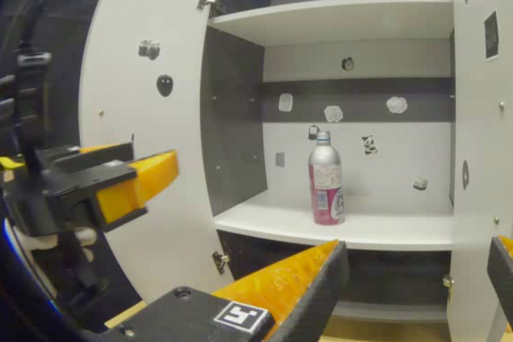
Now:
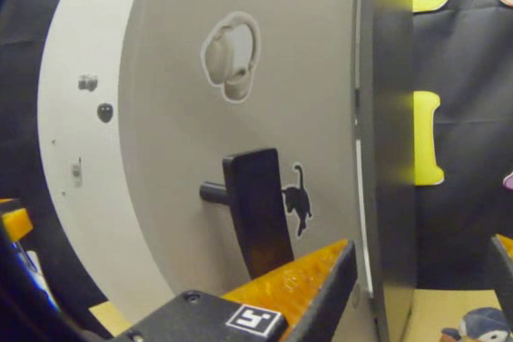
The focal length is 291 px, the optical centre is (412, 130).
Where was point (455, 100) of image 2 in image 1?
hidden
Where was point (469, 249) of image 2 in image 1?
hidden
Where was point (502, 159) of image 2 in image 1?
hidden
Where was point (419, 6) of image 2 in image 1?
hidden
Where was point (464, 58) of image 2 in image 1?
hidden
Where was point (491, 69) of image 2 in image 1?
hidden
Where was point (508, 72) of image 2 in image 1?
out of view
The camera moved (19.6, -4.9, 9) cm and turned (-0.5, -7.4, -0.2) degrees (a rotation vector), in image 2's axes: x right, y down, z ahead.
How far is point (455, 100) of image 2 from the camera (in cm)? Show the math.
Match in image 1: hidden, so can't triangulate
Depth by eye ~ 82.2 cm
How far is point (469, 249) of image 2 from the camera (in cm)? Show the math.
Match in image 1: hidden, so can't triangulate
Depth by eye ~ 85.2 cm
